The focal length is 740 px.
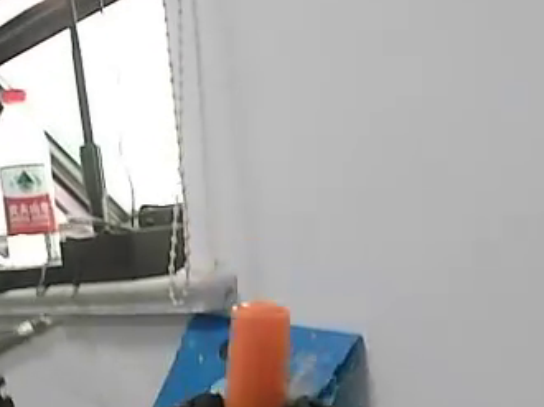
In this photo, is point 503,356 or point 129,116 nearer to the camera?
point 503,356

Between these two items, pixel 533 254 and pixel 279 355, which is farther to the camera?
pixel 533 254

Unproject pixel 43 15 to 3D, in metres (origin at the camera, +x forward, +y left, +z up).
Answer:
(1.100, 0.322, 0.264)

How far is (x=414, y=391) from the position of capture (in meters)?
0.492

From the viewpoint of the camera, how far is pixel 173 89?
25.58 inches

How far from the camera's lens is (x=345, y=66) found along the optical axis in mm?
529

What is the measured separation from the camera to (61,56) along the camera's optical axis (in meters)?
1.077

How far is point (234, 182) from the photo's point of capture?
608 mm

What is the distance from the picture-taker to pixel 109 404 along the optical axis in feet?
2.418

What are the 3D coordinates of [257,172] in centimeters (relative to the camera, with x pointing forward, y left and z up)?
(59.1, 1.1, 2.5)

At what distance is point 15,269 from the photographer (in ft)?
2.782

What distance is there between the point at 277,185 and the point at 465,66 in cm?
17.5

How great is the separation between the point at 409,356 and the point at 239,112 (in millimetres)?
238

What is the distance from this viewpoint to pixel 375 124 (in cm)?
51.1

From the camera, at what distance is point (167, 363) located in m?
0.668

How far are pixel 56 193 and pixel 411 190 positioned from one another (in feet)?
1.745

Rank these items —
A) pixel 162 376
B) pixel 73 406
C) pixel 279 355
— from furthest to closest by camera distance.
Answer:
pixel 73 406 > pixel 162 376 > pixel 279 355

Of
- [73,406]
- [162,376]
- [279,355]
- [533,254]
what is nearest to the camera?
[279,355]

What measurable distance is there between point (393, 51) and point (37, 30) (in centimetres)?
76.5

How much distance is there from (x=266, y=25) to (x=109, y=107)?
412mm

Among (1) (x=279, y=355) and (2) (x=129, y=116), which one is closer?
(1) (x=279, y=355)

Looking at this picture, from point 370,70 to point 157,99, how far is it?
423 millimetres

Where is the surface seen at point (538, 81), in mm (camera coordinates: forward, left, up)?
(431, -154, 70)
